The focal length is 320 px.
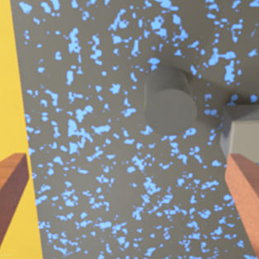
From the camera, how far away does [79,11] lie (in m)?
0.185

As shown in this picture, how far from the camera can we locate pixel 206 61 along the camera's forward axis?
19.7cm

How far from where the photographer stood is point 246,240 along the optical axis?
26.5 centimetres

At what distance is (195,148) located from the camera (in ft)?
0.744

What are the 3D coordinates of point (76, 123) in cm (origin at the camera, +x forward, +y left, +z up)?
(22.1, 3.6, 0.5)

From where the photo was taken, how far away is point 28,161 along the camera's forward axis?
9.41 inches

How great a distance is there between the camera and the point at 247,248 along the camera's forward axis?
0.269 m

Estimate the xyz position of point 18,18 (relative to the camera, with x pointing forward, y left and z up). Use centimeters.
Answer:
(18.9, 6.7, 6.7)

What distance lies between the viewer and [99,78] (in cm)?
20.5

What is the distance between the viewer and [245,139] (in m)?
0.192

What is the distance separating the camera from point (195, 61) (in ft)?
0.646
